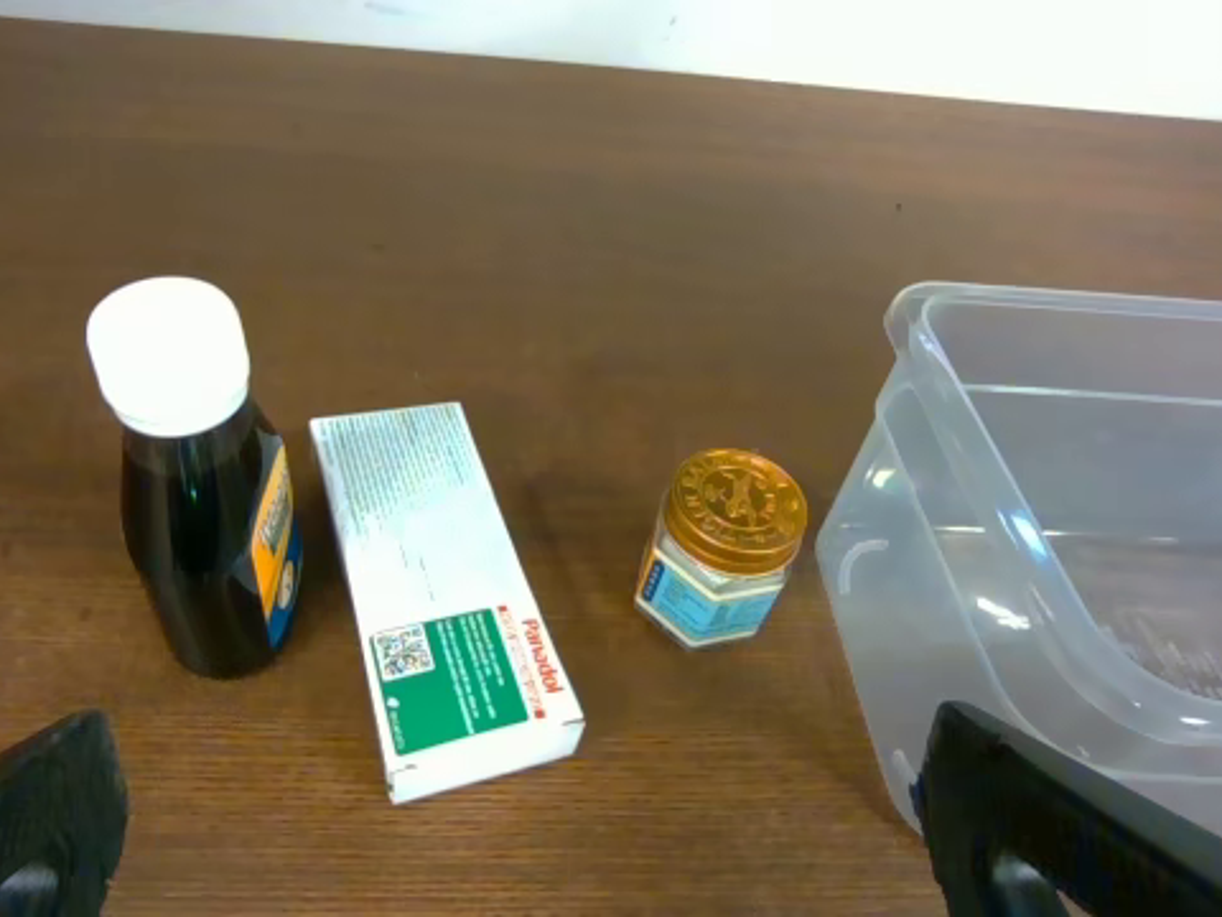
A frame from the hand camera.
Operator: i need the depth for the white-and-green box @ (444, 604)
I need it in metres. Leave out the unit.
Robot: 0.23
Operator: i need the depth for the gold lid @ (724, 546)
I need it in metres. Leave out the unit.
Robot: 0.22
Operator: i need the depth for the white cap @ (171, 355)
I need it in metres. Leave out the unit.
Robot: 0.17
